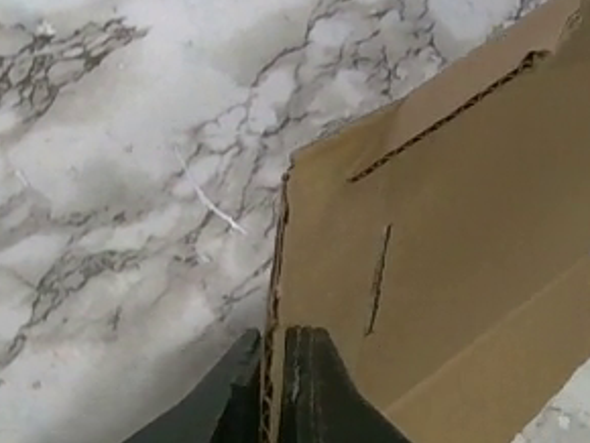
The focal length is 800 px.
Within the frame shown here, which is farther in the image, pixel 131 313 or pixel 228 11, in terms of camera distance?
pixel 228 11

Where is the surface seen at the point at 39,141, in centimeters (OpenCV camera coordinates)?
(-8.7, -2.7, 27.6)

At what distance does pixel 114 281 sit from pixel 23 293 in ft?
0.098

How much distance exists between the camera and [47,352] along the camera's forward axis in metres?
0.253

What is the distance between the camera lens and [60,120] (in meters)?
0.281

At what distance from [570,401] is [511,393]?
47 mm

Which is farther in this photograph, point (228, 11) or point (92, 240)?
point (228, 11)

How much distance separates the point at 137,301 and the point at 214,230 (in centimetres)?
4.0

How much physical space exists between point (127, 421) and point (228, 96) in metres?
0.130

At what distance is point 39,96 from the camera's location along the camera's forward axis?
0.925ft

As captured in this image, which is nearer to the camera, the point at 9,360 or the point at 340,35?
the point at 9,360

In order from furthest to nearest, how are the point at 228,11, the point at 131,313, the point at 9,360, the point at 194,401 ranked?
the point at 228,11, the point at 131,313, the point at 9,360, the point at 194,401

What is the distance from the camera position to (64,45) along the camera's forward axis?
292 mm

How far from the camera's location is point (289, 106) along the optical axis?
32.5 centimetres

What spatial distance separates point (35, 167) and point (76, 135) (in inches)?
0.75

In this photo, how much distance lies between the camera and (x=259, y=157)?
0.311 metres

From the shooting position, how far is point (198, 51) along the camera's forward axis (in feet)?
1.035

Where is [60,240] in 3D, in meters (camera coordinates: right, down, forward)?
(-0.078, 0.007, 0.267)

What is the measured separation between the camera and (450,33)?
378 millimetres

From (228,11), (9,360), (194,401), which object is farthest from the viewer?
(228,11)

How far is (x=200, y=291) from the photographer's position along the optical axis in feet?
0.925

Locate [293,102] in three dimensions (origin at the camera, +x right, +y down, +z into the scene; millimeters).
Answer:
(0, -48, 326)

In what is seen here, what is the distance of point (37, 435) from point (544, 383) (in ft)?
0.641
